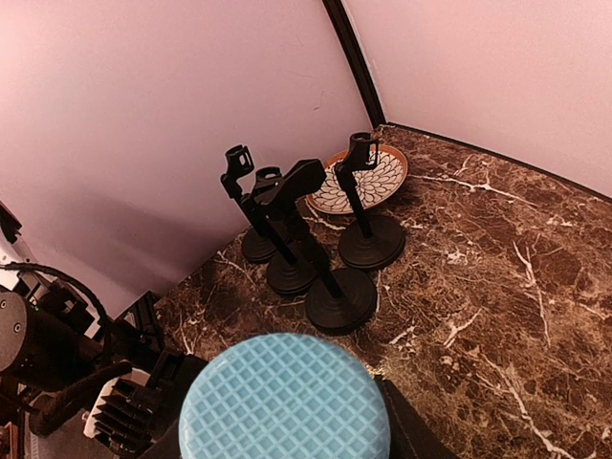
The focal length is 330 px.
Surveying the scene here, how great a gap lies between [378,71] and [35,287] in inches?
30.63

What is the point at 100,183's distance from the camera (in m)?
0.558

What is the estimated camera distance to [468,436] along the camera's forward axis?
3.04 inches

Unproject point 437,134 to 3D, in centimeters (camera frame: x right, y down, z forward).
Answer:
(32.3, -22.2, 68.9)

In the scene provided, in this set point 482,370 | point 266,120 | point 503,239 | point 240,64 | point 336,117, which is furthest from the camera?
point 336,117

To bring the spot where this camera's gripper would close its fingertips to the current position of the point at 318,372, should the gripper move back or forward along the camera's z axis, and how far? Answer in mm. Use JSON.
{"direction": "back", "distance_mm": 34}

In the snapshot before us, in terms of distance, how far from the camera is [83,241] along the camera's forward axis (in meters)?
0.580

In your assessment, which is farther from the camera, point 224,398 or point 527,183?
point 527,183

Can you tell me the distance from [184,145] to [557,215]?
0.687m

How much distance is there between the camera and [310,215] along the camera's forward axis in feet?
2.138

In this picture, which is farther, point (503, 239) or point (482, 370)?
point (503, 239)

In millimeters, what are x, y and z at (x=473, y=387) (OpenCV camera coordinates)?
(203, 181, 310)

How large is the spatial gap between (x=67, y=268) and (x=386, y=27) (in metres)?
0.847

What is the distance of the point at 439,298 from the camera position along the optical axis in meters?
0.410

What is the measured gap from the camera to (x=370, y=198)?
597mm

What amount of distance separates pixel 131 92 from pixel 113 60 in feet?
0.238

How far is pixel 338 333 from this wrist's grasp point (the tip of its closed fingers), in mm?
361

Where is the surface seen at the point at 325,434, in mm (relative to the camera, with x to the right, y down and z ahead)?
(5, 36, 51)

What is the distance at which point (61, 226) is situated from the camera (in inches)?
21.32

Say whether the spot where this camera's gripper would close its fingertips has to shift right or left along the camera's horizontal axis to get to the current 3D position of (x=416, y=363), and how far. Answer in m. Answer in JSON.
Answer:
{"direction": "right", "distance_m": 0.146}

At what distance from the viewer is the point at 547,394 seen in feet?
0.850

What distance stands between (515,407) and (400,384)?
145 millimetres

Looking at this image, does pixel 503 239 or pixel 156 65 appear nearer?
pixel 503 239

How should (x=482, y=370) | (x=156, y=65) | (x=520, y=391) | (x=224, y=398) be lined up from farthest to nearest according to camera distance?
(x=156, y=65) > (x=482, y=370) > (x=520, y=391) > (x=224, y=398)

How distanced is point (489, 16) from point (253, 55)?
0.459 meters

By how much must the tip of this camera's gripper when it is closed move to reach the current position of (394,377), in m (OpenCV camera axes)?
(0.119, 0.128, 0.270)

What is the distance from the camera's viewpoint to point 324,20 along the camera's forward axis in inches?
25.69
